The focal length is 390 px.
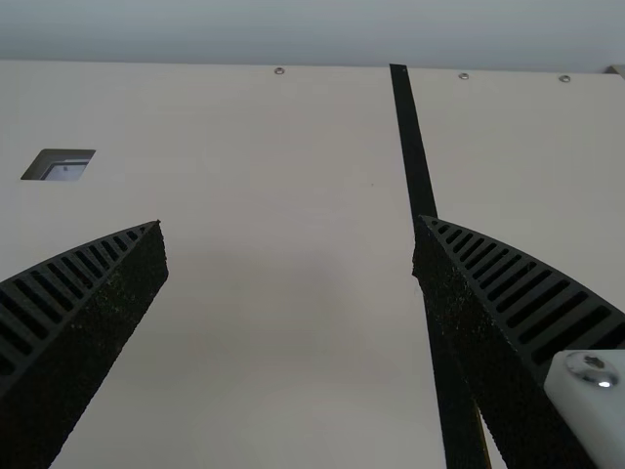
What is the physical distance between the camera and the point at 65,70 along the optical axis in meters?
0.534

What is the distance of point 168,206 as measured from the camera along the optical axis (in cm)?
37.9

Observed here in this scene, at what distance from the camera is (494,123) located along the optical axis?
469 mm

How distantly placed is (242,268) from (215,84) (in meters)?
0.301

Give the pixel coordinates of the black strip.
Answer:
[414,148]

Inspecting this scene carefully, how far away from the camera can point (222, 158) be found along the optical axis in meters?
0.424

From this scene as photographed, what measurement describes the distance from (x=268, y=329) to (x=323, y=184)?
167mm

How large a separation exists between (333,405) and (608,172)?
0.398 meters

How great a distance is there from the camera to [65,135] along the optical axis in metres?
0.447

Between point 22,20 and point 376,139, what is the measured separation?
55.1cm

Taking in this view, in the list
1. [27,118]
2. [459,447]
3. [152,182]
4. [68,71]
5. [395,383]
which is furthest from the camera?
[68,71]

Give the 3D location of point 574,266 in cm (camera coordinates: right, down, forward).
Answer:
(23.6, 2.9, 34.4)

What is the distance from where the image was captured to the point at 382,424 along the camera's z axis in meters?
0.259

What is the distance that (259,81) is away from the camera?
0.520 m

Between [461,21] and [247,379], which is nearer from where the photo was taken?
[247,379]

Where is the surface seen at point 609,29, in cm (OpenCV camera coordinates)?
(42.3, -29.2, 54.3)

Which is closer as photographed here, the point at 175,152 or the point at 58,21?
the point at 175,152

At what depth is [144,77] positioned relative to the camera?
52.4 centimetres
